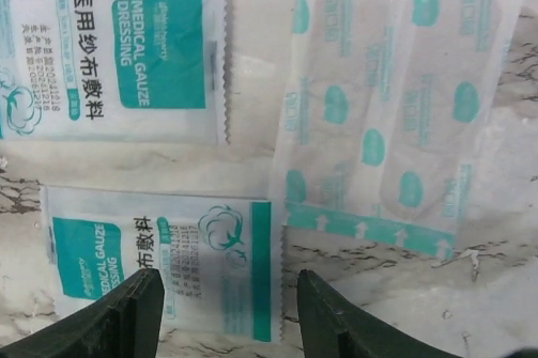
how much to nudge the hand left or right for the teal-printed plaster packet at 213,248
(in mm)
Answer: left by 6 mm
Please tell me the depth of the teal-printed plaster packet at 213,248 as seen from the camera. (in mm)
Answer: roughly 162 mm
